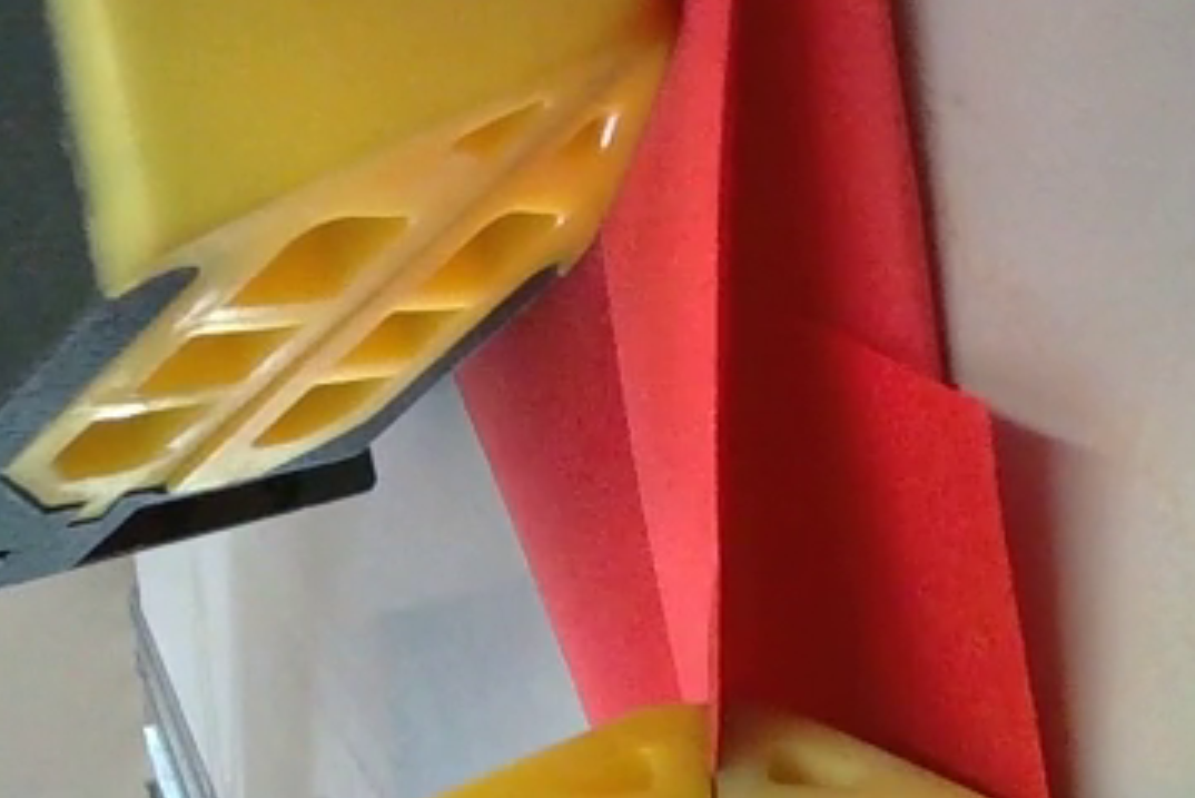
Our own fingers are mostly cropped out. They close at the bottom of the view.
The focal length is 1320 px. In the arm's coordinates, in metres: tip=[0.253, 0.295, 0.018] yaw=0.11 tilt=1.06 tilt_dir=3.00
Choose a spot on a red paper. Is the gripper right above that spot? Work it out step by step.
Red paper: at (729, 445)
Spot straight below the gripper: (831, 734)
Gap right in the picture ≈ -0.002 m
Gap up in the picture ≈ 0.023 m
Picture right, in the arm's axes = (cos(yaw), sin(yaw)) = (cos(0.11), sin(0.11)) = (0.994, 0.110)
Picture up, in the arm's axes = (-sin(yaw), cos(yaw)) = (-0.110, 0.994)
Move = gap right · picture right + gap up · picture up = -0.002 · (0.994, 0.110) + 0.023 · (-0.110, 0.994) = (-0.005, 0.023) m
Target = tip + move = (0.253, 0.295) + (-0.005, 0.023) = (0.248, 0.318) m
Distance to move = √((-0.005)² + 0.023²) = 0.024 m
Lined up (within 0.02 m)? 0.024 ≥ 0.02, so no
